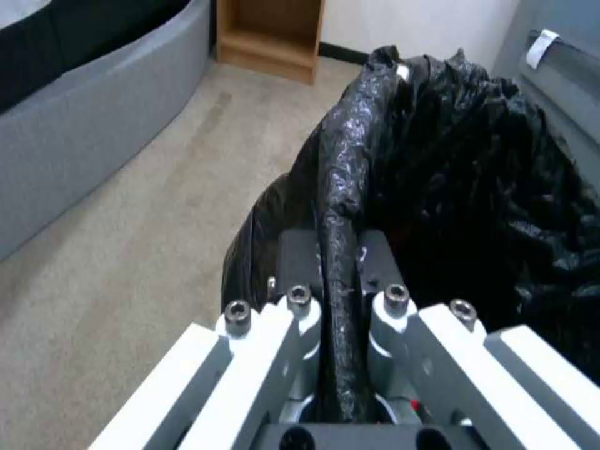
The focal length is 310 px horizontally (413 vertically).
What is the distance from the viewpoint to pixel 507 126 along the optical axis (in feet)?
0.584

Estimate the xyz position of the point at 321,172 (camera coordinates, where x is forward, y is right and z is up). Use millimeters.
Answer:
(121, 8, 15)

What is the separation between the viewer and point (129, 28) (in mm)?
718

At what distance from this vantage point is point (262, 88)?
1146mm

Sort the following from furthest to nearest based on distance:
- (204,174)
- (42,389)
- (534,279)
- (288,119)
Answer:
(288,119) → (204,174) → (42,389) → (534,279)

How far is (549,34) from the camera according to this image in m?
1.045

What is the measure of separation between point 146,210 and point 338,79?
0.947m

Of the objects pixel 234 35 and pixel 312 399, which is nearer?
pixel 312 399

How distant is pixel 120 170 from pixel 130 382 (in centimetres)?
42.9

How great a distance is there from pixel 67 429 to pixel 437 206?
49.1cm

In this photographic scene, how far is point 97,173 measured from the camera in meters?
0.666

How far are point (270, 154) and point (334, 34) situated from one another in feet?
2.632

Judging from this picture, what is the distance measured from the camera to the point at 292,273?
9.7 cm

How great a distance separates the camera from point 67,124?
576 mm

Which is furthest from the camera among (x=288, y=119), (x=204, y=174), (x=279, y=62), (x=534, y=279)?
(x=279, y=62)

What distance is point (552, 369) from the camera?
6.4 cm

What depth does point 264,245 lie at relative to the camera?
0.488 feet

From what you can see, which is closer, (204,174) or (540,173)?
(540,173)

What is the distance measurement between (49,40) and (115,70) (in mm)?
141

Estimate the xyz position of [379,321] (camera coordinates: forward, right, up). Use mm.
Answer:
(82, 21, -20)

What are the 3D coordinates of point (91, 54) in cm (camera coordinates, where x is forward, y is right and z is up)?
(62.6, -43.3, 26.4)

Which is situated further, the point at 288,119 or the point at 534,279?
the point at 288,119
